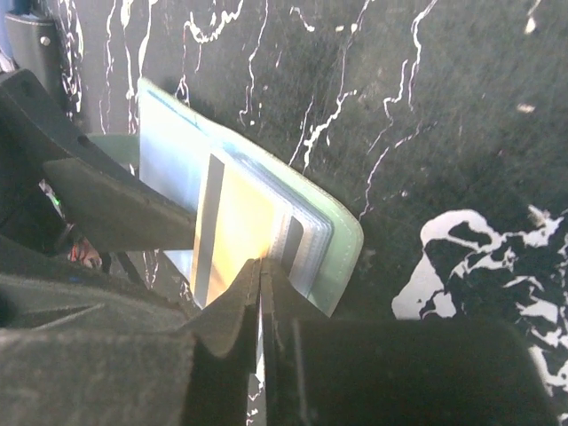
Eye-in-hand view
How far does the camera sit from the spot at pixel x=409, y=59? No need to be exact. About 4 in.
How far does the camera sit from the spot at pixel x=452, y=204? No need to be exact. About 4 in.
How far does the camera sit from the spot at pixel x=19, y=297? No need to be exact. About 6 in.
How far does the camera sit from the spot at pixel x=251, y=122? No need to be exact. About 6 in.
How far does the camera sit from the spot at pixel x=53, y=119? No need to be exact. About 7 in.
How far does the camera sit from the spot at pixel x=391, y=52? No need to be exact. About 4 in.
